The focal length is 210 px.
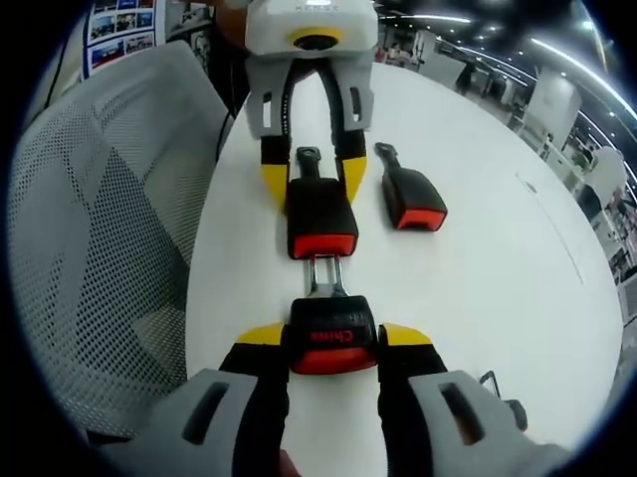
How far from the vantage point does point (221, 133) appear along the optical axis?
0.860 ft

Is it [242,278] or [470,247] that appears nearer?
[242,278]

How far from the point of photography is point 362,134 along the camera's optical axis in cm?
15.7

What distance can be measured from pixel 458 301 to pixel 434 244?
0.204 feet

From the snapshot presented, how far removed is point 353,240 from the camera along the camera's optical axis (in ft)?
0.506

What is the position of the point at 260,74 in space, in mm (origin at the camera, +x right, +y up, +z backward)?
(-45, 115, -109)

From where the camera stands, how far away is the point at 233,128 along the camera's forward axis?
283 millimetres

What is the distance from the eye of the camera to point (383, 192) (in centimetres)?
22.1

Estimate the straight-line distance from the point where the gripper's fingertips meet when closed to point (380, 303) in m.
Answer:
0.046

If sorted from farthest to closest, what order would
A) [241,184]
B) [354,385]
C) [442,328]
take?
[241,184], [442,328], [354,385]

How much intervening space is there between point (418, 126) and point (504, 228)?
0.256 meters

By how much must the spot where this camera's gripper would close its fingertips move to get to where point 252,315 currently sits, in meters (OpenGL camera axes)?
(-0.054, 0.009, -0.007)

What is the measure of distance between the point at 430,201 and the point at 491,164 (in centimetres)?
32.6

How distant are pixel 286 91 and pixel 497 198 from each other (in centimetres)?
35.7

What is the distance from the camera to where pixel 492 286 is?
166 millimetres

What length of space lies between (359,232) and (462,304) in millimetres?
117

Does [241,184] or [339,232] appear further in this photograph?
[241,184]

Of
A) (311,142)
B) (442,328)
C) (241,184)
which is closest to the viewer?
(442,328)

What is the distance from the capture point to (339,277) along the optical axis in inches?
5.96

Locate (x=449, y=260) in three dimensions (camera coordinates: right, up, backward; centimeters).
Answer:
(12.2, -2.2, -18.1)

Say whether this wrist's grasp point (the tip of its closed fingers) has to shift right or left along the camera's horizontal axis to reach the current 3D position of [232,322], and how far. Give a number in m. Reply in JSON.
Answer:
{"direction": "left", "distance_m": 0.067}

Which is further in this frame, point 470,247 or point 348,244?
point 470,247

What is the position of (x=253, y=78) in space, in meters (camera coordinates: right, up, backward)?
(-0.050, 0.112, -0.110)

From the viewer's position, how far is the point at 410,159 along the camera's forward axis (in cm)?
27.4

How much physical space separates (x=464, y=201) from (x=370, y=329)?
0.780 ft

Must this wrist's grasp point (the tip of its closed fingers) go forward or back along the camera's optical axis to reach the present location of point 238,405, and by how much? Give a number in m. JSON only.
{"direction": "back", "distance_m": 0.082}

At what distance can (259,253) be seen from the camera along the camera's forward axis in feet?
0.534
